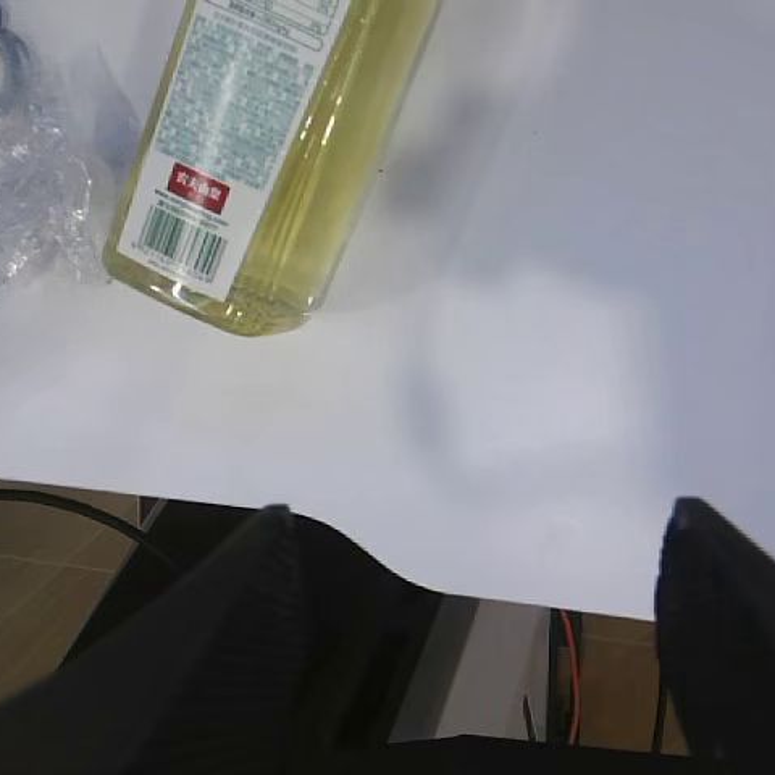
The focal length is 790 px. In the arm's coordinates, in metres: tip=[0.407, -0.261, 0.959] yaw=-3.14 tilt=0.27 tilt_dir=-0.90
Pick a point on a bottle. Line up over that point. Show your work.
Bottle: at (280, 96)
Spot straight below the gripper: (546, 326)
Error right in the image ≈ -0.074 m
Error up in the image ≈ 0.074 m
Image right, in the arm's axes = (cos(yaw), sin(yaw)) = (cos(-3.14), sin(-3.14)) = (-1.000, -0.002)
Image up, in the arm's axes = (-sin(yaw), cos(yaw)) = (0.002, -1.000)
Move = error right × image right + error up × image up = -0.074 × (-1.000, -0.002) + 0.074 × (0.002, -1.000) = (0.074, -0.074) m
New position = tip + move = (0.407, -0.261) + (0.074, -0.074) = (0.481, -0.335) m
Distance to move = √(0.074² + (-0.074)²) = 0.105 m
Lined up to begin with (within 0.02 m)? 0.105 ≥ 0.02, so no
